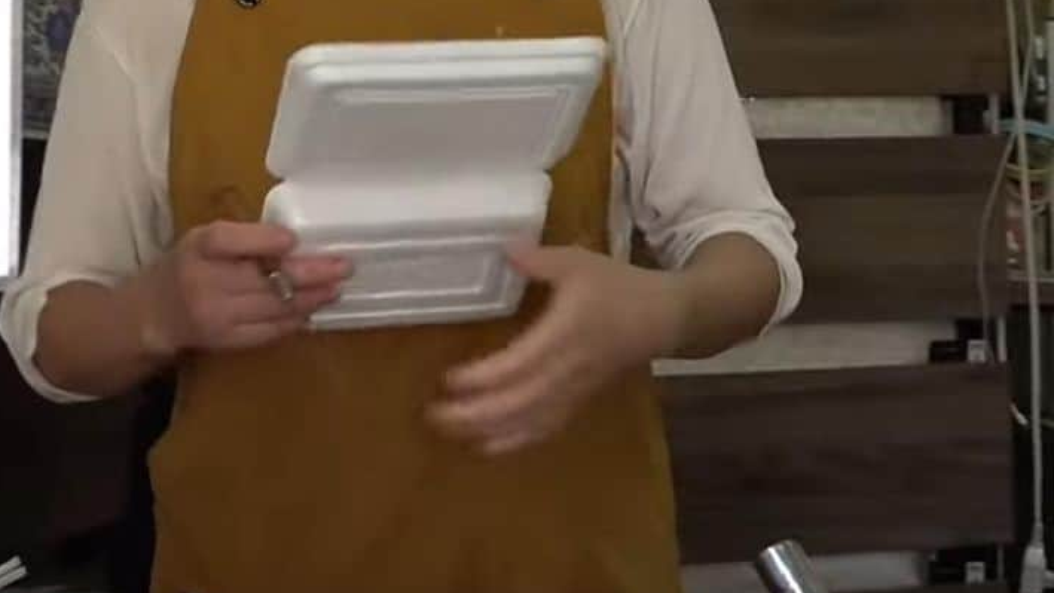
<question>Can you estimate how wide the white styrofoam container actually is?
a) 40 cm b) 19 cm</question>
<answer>b</answer>
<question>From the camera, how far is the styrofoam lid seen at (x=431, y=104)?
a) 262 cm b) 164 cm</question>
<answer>b</answer>
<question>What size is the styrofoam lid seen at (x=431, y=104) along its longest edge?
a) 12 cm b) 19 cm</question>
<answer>b</answer>
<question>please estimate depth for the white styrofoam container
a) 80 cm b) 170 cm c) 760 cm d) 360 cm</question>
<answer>b</answer>
